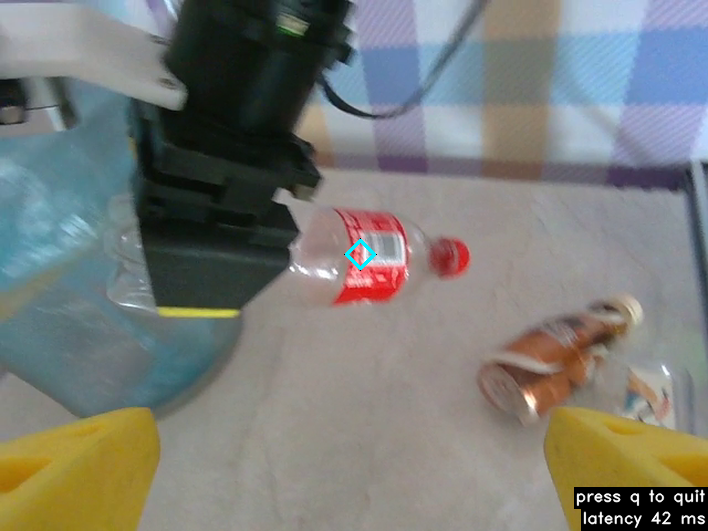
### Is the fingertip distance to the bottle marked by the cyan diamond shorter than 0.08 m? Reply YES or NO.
NO

